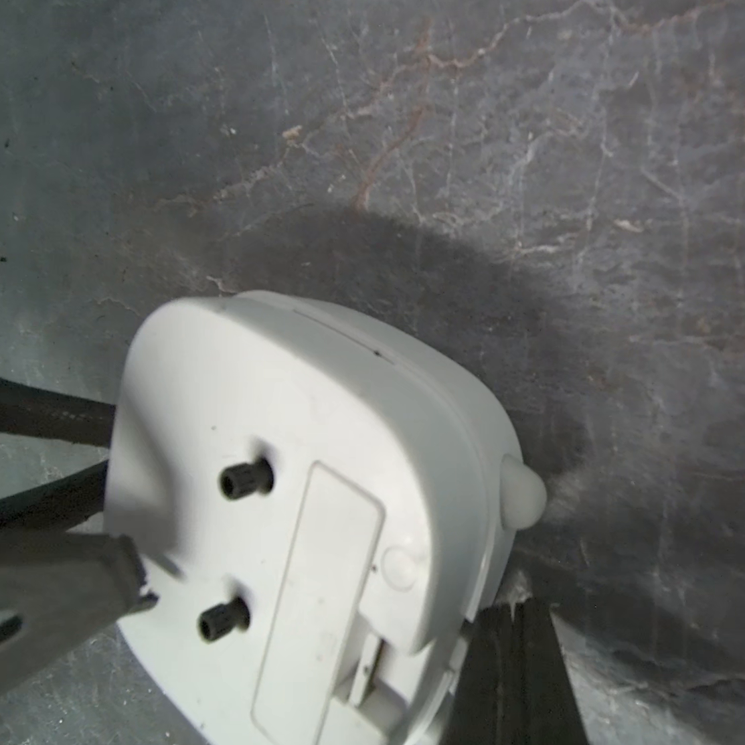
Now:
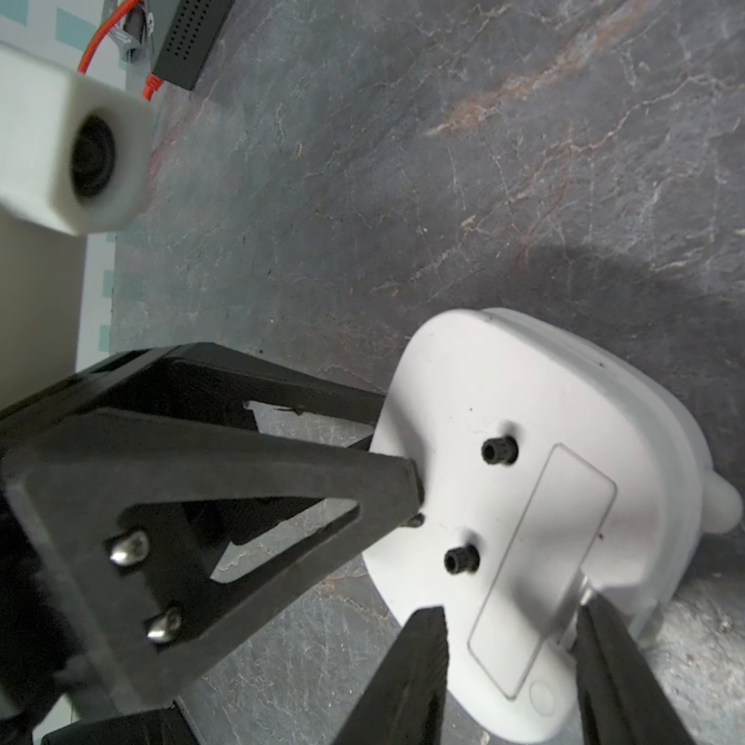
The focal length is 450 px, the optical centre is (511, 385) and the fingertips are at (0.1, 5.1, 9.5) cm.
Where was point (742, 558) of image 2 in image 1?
[581, 591]
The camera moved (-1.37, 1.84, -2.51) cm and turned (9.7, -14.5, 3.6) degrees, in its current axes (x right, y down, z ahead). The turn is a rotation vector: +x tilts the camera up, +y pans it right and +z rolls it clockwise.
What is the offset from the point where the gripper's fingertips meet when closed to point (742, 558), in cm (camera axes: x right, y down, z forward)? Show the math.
In image 1: (581, 591)
Lens distortion: small
Without the rotation = (581, 591) rotated by (-9.7, 14.5, -3.6) degrees = (739, 706)
Shift in y = 706 - 558 = 148 px
Pixels from centre = 706 - 385 = 321 px
Depth = (focal length · move down - pixels from centre · move ahead) / shift = (450 · 1.84 - 321 · (-2.51)) / 148 = (828 - (-805.71)) / 148 = 1633.71 / 148 = 11.0 cm
Right of the camera ≈ 5.7 cm
Down from the camera ≈ 4.0 cm
Offset = (right, down, depth) - fingertips = (5.7, 4.0, 11.0) - (0.1, 5.1, 9.5) = (5.6, -1.1, 1.5) cm
If I closed now, would that point be between the fingertips? no
